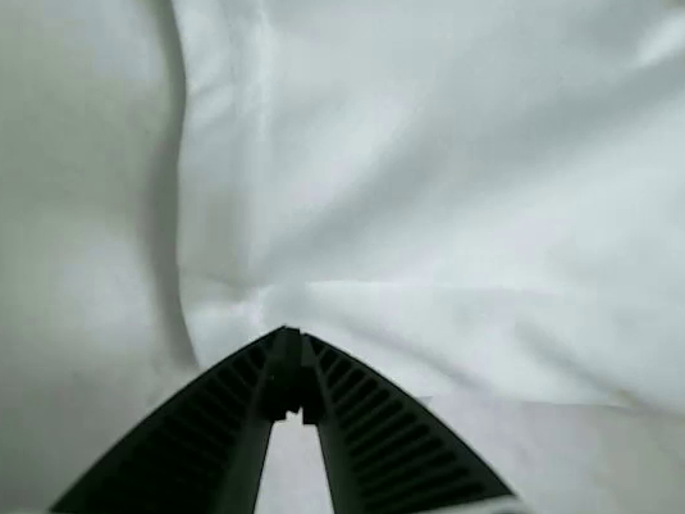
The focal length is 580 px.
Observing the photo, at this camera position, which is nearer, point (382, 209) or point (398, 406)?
point (398, 406)

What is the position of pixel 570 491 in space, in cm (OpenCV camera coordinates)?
(7.5, 7.7, 19.3)

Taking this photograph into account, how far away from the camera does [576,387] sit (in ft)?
0.575

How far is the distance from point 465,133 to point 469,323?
2.11 inches

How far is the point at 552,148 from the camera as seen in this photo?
0.148 metres

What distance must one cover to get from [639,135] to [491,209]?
0.130 ft

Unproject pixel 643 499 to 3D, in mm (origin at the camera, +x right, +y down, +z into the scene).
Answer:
(100, 81, 195)

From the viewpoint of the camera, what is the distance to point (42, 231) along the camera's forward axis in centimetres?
15.1

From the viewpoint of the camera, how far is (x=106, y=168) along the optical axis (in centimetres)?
14.5

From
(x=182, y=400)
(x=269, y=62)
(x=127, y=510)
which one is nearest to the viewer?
(x=127, y=510)

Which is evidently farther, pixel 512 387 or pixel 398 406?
pixel 512 387

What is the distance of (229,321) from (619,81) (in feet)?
0.385

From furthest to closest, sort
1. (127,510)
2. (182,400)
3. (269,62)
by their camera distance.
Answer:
(269,62) > (182,400) > (127,510)

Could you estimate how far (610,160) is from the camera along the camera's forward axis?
0.491 feet

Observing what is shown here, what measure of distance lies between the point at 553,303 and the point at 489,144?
50mm

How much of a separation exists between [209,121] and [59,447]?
116 millimetres

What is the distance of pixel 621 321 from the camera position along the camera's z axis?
166 mm

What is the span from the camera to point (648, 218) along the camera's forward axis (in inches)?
6.05

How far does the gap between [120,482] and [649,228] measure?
139 mm

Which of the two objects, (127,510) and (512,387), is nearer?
(127,510)

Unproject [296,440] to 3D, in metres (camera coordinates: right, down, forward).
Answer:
(-0.015, 0.058, 0.181)

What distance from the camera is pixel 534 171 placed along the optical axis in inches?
5.93

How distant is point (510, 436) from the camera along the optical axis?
0.182 metres
